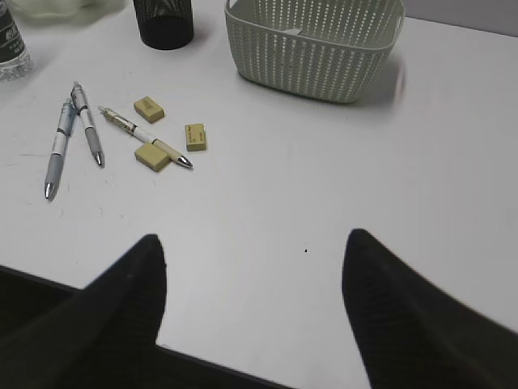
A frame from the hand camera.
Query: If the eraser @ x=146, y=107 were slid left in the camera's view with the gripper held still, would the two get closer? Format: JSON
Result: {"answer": "no"}
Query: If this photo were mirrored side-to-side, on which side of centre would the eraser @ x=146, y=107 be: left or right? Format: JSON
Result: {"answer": "right"}
